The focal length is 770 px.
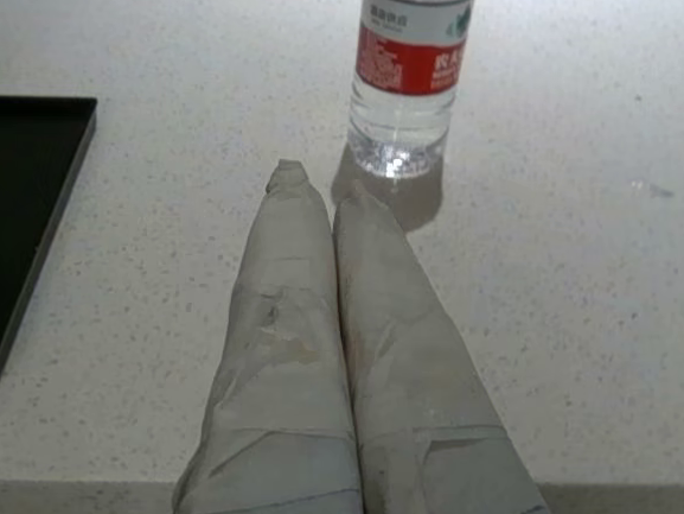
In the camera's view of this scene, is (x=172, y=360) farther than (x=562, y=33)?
No

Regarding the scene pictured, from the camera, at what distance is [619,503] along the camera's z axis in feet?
1.11

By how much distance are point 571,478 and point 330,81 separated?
1.095 ft

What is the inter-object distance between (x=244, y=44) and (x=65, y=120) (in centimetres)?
16.4

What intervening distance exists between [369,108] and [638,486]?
0.25m

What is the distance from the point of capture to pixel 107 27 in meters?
0.60

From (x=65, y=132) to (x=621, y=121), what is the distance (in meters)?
0.37

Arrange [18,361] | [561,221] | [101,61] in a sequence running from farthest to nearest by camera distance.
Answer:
[101,61] → [561,221] → [18,361]

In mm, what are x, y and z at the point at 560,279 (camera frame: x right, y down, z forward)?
(116, 12, 419)

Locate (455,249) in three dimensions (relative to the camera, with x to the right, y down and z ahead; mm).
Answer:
(63, -4, 431)

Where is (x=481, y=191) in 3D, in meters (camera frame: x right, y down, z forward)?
(0.084, -0.039, 0.471)

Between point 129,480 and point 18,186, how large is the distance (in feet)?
0.70

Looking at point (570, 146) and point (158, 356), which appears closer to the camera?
point (158, 356)

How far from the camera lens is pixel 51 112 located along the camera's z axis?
499mm

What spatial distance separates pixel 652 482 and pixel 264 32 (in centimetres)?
43.2

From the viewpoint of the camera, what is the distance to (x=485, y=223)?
17.65 inches

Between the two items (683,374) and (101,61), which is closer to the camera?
(683,374)

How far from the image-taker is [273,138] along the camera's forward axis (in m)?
0.50

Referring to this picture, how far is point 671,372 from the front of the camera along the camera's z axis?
37.9 centimetres

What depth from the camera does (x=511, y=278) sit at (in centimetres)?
41.7

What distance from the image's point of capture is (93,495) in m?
0.32

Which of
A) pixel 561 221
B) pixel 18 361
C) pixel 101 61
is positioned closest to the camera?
pixel 18 361

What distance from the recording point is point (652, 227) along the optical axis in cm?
45.6
